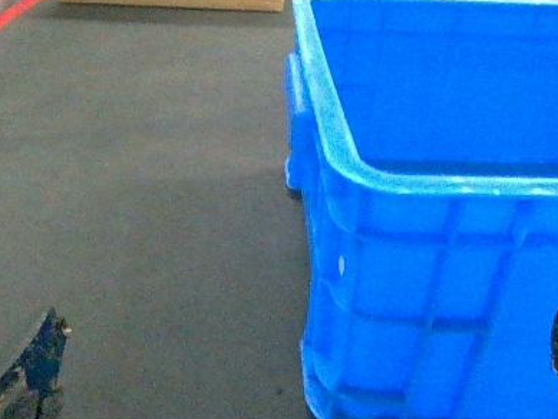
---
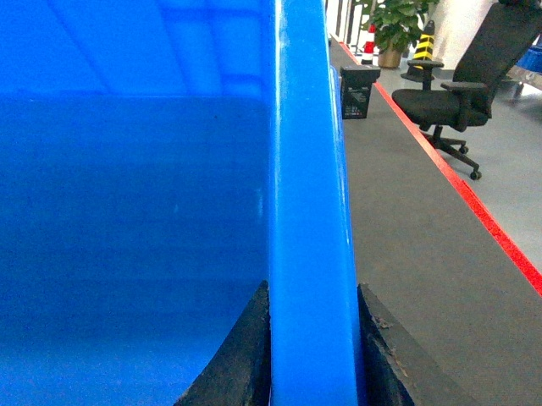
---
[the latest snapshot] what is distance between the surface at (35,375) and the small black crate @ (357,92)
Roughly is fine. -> About 93 cm, straight-line.
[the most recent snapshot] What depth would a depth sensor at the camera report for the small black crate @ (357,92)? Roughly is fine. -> About 94 cm from the camera.
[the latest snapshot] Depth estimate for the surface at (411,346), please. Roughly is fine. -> I'd say 7 cm.
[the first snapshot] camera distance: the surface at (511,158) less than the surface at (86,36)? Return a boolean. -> True
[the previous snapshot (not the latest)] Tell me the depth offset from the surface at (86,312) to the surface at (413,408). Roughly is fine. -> -9 cm.
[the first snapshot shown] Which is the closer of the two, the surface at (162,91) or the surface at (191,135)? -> The nearer one is the surface at (191,135).
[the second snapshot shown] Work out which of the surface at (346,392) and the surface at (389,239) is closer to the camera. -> the surface at (346,392)
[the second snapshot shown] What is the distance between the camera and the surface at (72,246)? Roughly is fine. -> 24 cm or so.
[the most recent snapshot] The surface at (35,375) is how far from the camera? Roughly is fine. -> The surface at (35,375) sits about 20 cm away.
